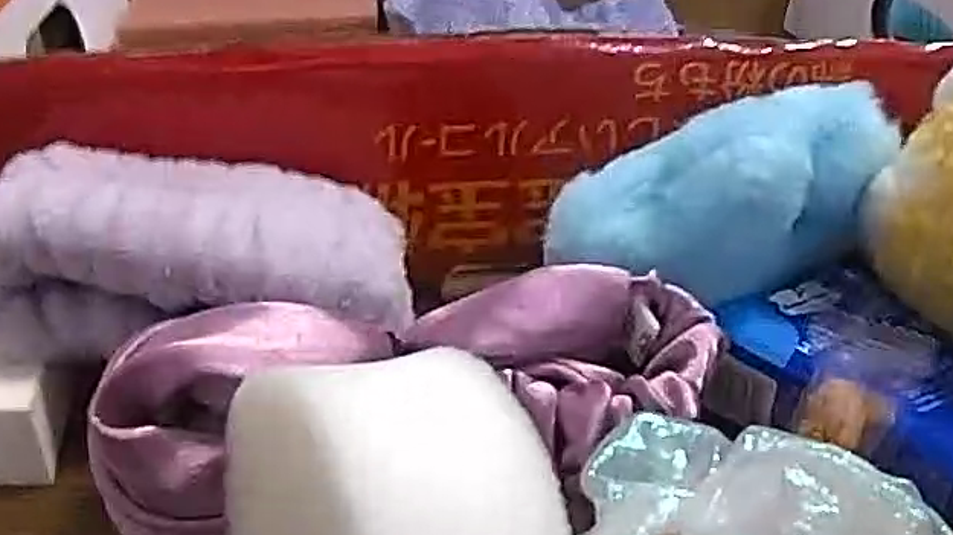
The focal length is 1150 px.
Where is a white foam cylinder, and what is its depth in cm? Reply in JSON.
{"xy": [388, 488], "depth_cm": 13.7}
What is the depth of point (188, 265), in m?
0.212
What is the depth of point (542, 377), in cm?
19.4
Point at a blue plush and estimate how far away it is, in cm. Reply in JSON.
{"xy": [744, 200], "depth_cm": 22.4}
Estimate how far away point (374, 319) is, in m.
0.220
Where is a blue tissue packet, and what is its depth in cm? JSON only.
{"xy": [828, 357], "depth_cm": 22.5}
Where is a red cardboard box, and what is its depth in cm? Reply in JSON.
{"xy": [464, 130], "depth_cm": 26.7}
